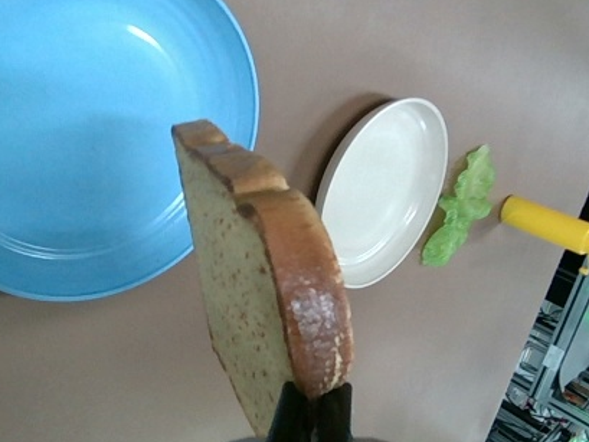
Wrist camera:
Please report the distance between the lens and the spot at pixel [213, 72]. Give it in inches.

I'd say 14.3 inches.

Which object lies further away from the lens, the spot at pixel [432, 154] or the spot at pixel [147, 167]?

I think the spot at pixel [432, 154].

checking depth order, the spot at pixel [123, 72] or the spot at pixel [439, 310] nearer the camera?

Looks like the spot at pixel [123, 72].

i need the depth for the spot at pixel [167, 25]
Give it in inches.

13.0 inches or so.

What's the depth of the spot at pixel [388, 326] in this frame in inches?

About 28.4 inches.

